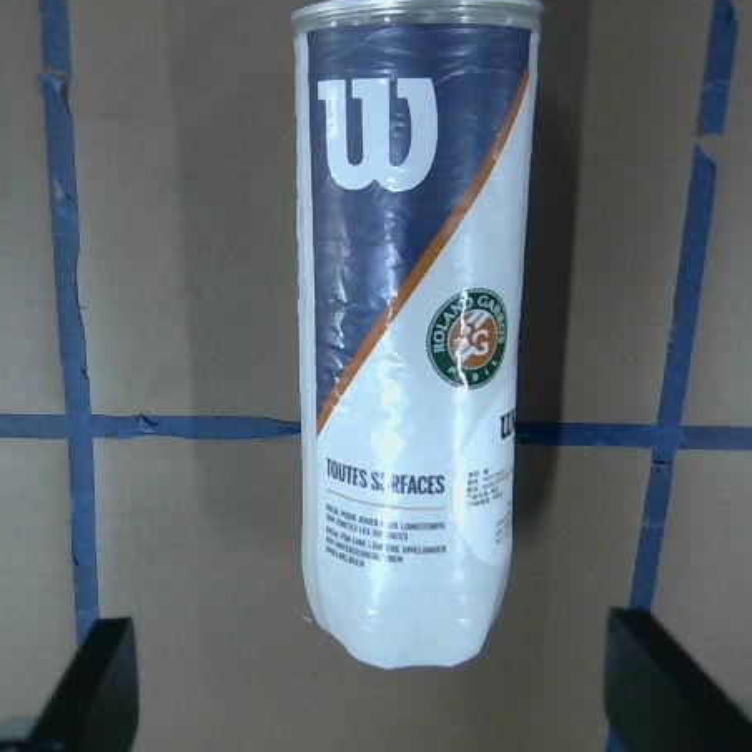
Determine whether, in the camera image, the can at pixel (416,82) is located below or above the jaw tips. Above
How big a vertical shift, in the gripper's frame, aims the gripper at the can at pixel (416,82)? 12.8 centimeters up
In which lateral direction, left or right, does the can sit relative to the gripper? Right
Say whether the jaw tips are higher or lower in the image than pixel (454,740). Higher
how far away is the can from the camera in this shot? 21.1 centimeters
